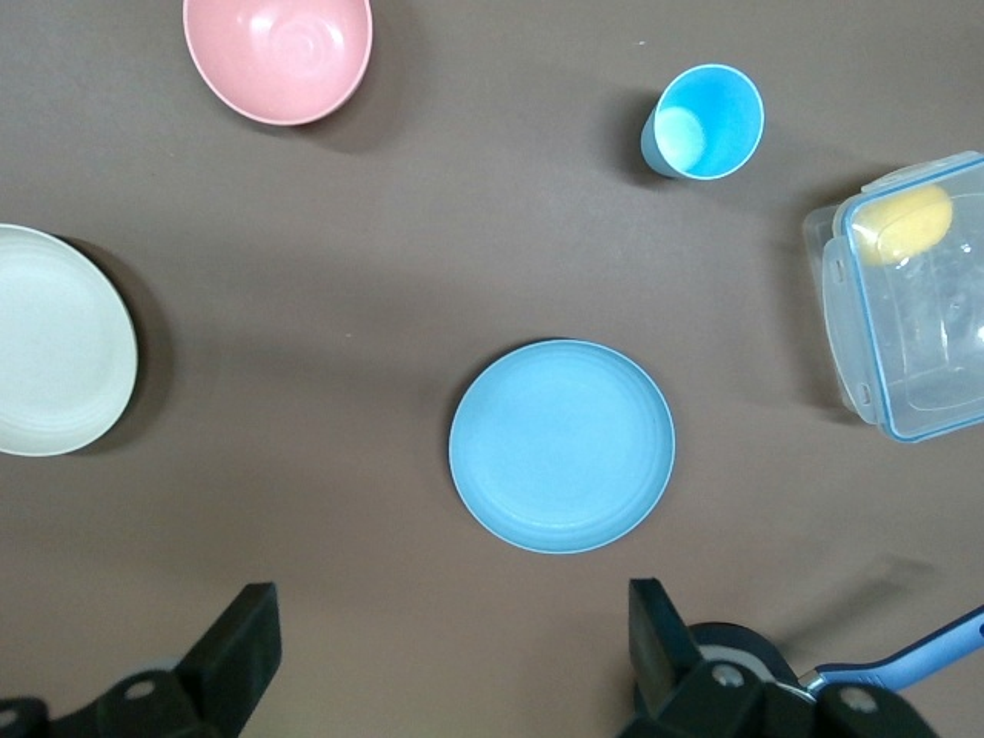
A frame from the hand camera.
**If this image were projected onto a see-through screen, is the pink bowl at x=282, y=60 on the right or left for viewers on the projector's side?**
left

**Suppose a fan blew on the pink bowl at x=282, y=60 from the side that faces the centre of the picture. Which way would it get pushed, right or left?**
left

